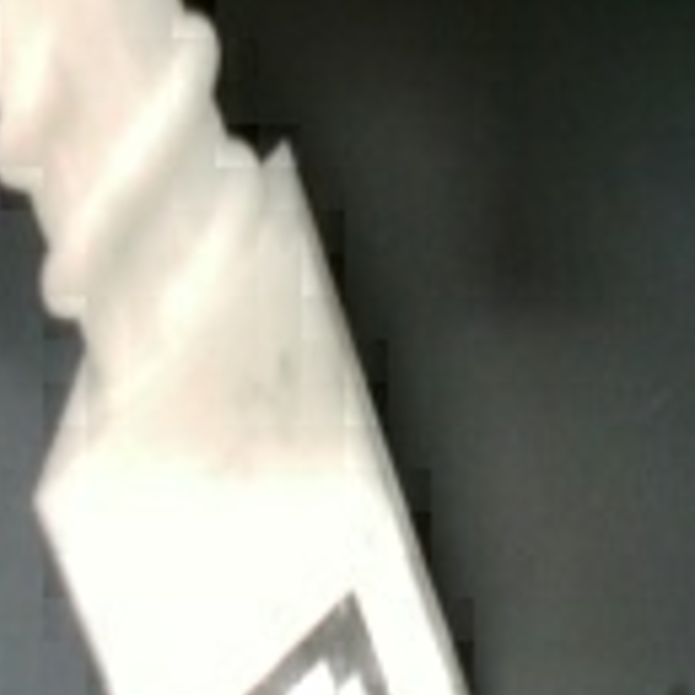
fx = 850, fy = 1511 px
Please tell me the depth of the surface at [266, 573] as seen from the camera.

9.0cm

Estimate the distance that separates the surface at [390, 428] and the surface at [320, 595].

2.7cm

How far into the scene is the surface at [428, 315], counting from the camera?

11.3cm

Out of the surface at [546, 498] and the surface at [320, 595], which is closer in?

The surface at [320, 595]

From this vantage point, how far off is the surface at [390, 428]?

11.5cm

